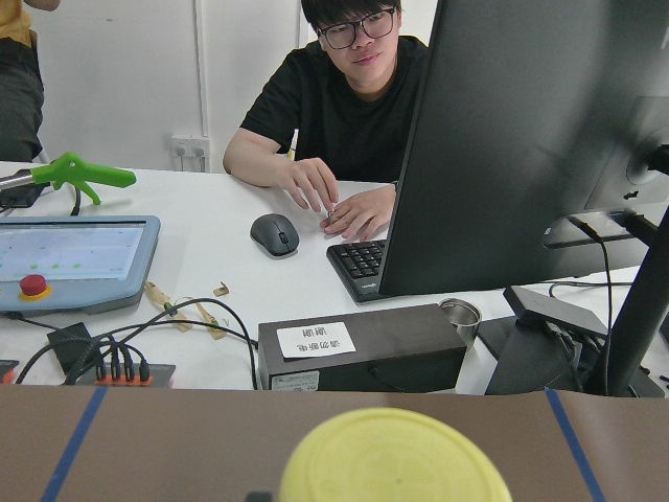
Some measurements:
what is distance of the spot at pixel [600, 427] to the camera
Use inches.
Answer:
16.5 in.
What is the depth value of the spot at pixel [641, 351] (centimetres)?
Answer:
51.9 cm.
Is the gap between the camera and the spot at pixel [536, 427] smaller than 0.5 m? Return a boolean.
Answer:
True
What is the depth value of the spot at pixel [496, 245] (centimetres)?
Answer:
49.5 cm.
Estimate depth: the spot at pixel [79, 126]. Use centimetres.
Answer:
218.8 cm.
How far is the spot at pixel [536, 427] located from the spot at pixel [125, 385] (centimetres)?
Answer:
40.4 cm.
